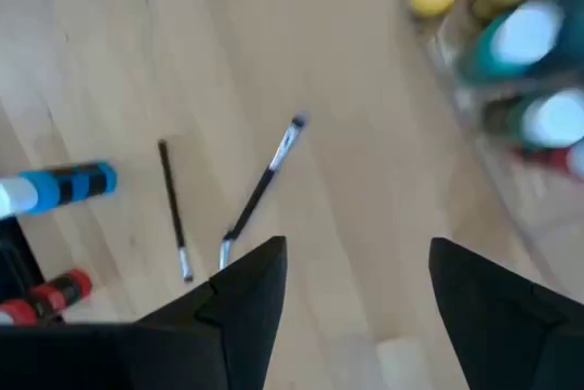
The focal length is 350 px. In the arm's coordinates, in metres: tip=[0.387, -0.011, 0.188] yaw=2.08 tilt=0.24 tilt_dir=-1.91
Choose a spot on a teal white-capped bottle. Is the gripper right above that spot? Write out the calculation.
Teal white-capped bottle: at (36, 191)
Where the gripper would land: (379, 173)
Error right in the picture ≈ -0.255 m
Error up in the picture ≈ -0.007 m
Picture right, in the arm's axes = (cos(yaw), sin(yaw)) = (cos(2.08), sin(2.08)) = (-0.487, 0.873)
Picture up, in the arm's axes = (-sin(yaw), cos(yaw)) = (-0.873, -0.487)
Move = error right · picture right + error up · picture up = -0.255 · (-0.487, 0.873) + (-0.007) · (-0.873, -0.487) = (0.130, -0.219) m
New position = tip + move = (0.387, -0.011) + (0.130, -0.219) = (0.517, -0.230) m
Length of the move = √(0.130² + (-0.219)²) = 0.255 m
Lined up (within 0.02 m)? 0.255 ≥ 0.02, so no
